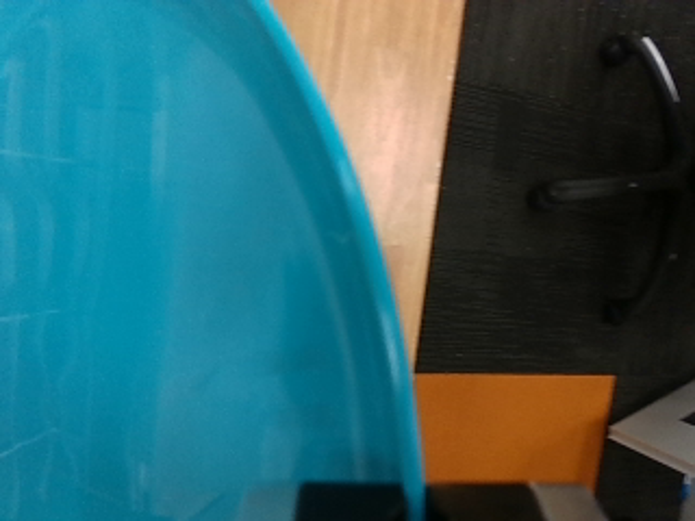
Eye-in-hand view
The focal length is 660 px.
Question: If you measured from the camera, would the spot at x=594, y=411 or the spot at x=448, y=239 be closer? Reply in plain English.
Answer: Closer: the spot at x=448, y=239

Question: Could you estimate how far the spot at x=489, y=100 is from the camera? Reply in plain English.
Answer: Approximately 1.34 m.

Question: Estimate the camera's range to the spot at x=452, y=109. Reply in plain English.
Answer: Depth: 1.31 m.

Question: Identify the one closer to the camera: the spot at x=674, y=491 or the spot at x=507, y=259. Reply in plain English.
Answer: The spot at x=507, y=259 is closer to the camera.

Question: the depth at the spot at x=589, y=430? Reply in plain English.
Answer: That's 1.57 m.

